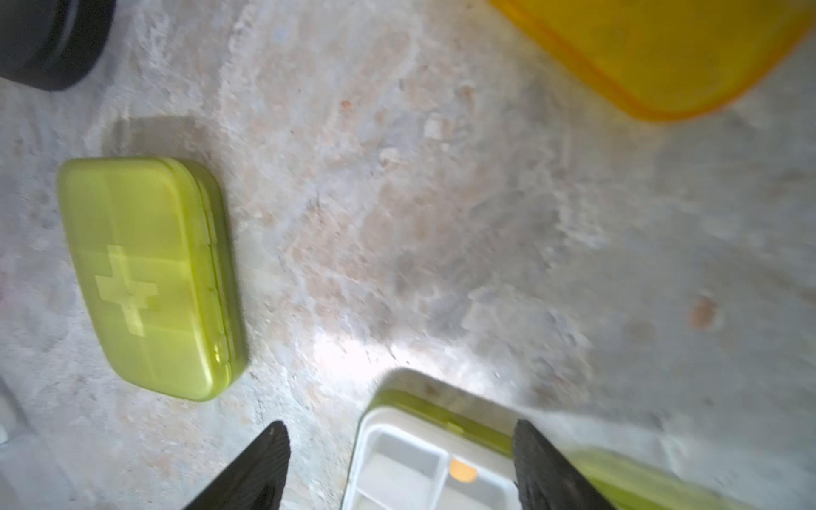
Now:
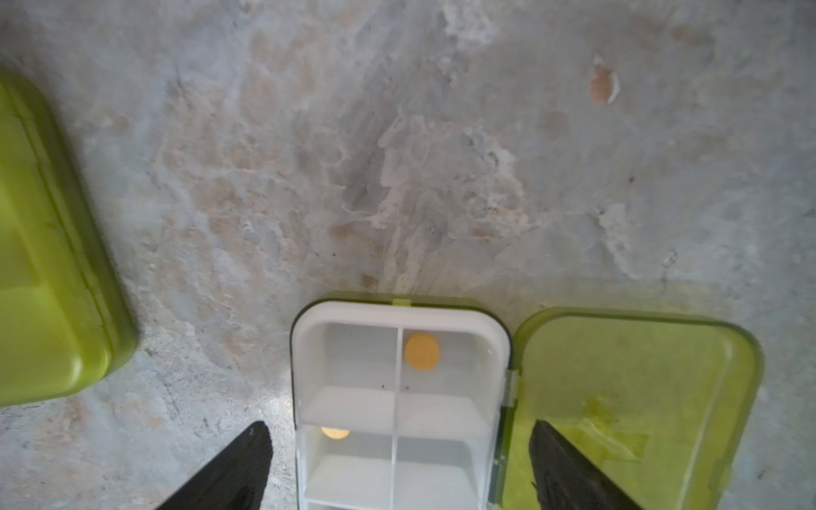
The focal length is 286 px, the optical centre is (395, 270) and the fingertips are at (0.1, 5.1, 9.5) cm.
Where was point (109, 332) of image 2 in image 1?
[231, 363]
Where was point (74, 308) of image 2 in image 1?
[215, 349]
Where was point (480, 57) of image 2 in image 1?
[583, 256]
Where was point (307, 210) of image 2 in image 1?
[395, 324]
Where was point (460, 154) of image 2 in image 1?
[539, 326]
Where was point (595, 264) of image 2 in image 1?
[645, 455]
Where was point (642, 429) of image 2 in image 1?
out of view
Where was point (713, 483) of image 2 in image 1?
out of view
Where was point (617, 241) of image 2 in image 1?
[675, 445]
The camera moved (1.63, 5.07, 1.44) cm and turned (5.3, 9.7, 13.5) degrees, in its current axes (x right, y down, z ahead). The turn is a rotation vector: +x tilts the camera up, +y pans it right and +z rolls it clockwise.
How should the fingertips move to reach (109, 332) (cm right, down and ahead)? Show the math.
Same point in image 1: (231, 363)
Lens distortion: small
With the camera's turn undone = (231, 363) rotated by (-5.3, -9.7, -13.5) degrees = (186, 455)
Parallax in y = 455 - 332 = 123 px
Pixels from centre = 455 - 270 = 185 px
Depth = (focal length × move down - pixels from centre × move ahead) / parallax = (286 × 5.07 - 185 × 1.44) / 123 = (1450.02 - 266.4) / 123 = 1183.62 / 123 = 9.6 cm
Right of the camera ≈ -9.6 cm
Down from the camera ≈ 1.9 cm
Offset = (right, down, depth) - fingertips = (-9.6, 1.9, 9.6) - (0.1, 5.1, 9.5) = (-9.7, -3.2, 0.1) cm
Would the fingertips close on that exact spot? no
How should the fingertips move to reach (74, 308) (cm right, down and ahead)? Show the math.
Same point in image 1: (215, 349)
Lens distortion: small
With the camera's turn undone = (215, 349) rotated by (-5.3, -9.7, -13.5) degrees = (162, 445)
Parallax in y = 445 - 308 = 137 px
Pixels from centre = 445 - 270 = 175 px
Depth = (focal length × move down - pixels from centre × move ahead) / parallax = (286 × 5.07 - 175 × 1.44) / 137 = (1450.02 - 252) / 137 = 1198.02 / 137 = 8.7 cm
Right of the camera = (x - centre x) × depth / focal length = (74 - 395) × 8.7 / 286 = -9.8 cm
Down from the camera = (y - centre y) × depth / focal length = (308 - 270) × 8.7 / 286 = 1.2 cm
Offset = (right, down, depth) - fingertips = (-9.8, 1.2, 8.7) - (0.1, 5.1, 9.5) = (-9.9, -3.9, -0.8) cm
Would the fingertips close on that exact spot? no
